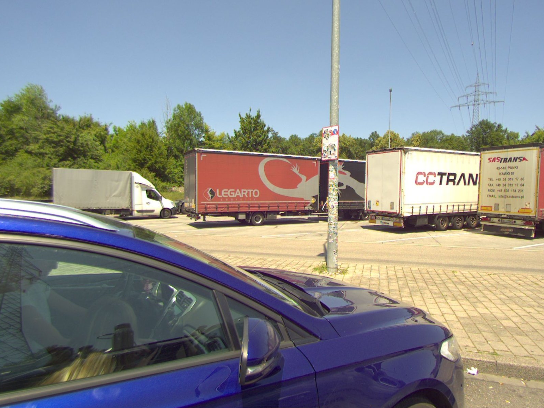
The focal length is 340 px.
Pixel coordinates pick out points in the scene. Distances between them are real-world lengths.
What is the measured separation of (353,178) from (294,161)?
4.76 meters

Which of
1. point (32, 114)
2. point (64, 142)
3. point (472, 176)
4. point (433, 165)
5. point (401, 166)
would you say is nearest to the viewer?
point (401, 166)

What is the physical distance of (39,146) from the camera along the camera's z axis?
37366 millimetres

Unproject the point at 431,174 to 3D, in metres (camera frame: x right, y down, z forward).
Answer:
(8.02, -1.42, 16.51)

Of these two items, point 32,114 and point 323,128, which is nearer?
point 323,128

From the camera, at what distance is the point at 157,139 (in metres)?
37.7

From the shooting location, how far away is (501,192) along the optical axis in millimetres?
14912

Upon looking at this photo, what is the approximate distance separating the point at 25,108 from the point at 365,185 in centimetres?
4219

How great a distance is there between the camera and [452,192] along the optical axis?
17310 millimetres

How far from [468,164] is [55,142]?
40.4 metres

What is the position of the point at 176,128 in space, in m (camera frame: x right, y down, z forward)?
(-11.64, -8.85, 41.68)

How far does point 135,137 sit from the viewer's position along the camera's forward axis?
124 feet

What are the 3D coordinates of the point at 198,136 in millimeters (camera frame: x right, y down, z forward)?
(-8917, -8006, 41783)

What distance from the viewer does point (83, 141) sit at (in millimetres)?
38556

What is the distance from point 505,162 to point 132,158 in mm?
36553

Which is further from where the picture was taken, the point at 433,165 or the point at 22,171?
the point at 22,171

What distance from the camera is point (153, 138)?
38652 millimetres

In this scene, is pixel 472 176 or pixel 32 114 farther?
pixel 32 114

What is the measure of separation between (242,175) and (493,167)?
12.5m

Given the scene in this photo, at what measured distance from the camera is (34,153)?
3847 centimetres

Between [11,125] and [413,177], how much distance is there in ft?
163

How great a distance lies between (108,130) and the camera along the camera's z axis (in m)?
48.2

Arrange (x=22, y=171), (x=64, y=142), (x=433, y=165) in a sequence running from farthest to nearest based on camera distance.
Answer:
(x=64, y=142)
(x=22, y=171)
(x=433, y=165)
